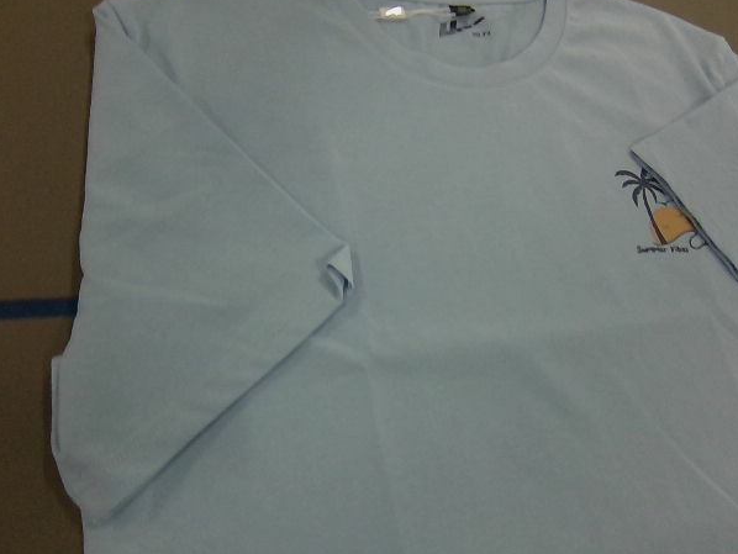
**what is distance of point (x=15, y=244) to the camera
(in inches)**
Around 11.0 in.

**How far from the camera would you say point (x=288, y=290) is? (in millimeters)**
Around 306 mm.

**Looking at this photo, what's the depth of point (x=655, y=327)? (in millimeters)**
Around 361 mm.

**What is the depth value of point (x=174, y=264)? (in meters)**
Around 0.296 m.

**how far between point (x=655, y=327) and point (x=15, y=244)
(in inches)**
Around 14.4 in.

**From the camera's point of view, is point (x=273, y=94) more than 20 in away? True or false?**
False.

